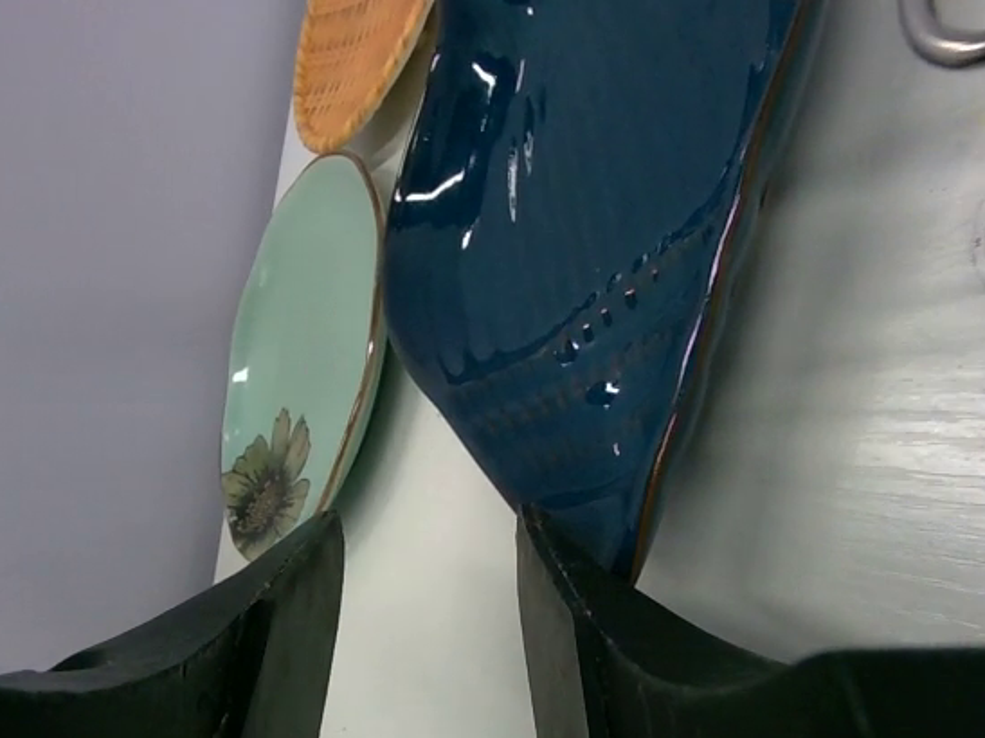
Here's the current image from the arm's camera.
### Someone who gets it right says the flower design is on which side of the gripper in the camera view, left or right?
left

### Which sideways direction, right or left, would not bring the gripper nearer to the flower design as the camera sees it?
right

